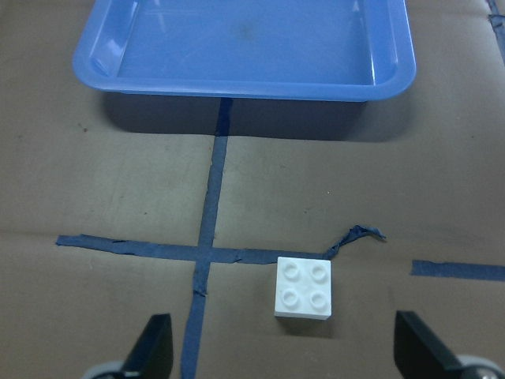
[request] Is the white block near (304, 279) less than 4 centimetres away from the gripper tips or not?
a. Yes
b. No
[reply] b
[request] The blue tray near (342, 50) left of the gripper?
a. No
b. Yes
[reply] a
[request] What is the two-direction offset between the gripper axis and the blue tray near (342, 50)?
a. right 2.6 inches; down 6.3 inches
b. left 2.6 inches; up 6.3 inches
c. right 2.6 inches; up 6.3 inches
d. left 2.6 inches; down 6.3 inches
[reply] c
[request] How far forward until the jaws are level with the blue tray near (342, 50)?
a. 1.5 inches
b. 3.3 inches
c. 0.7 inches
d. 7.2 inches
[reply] d
